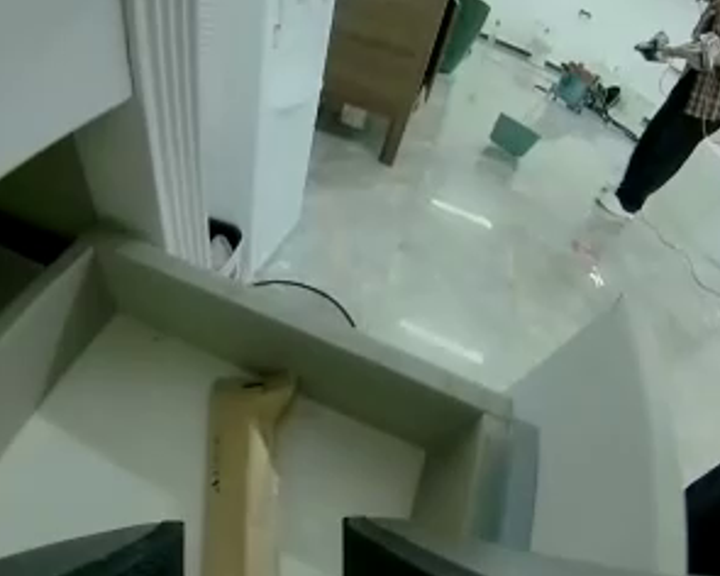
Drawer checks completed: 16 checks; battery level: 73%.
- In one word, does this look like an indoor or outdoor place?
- Indoor
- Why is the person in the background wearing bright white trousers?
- The trousers are actually dark.
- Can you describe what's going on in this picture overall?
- The camera looks down into an open, pale-bottomed compartment with a tan item lying inside, and two dark gripper fingers show at the bottom edge. Beyond it is a bright room with a shiny floor, a brown wooden piece of furniture and some green objects. A person in a checked top and dark trousers stands at the upper right.
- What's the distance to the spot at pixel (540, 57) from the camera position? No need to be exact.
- about 4547 mm
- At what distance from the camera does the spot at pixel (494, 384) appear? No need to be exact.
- about 919 mm
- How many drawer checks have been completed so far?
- 16 checks
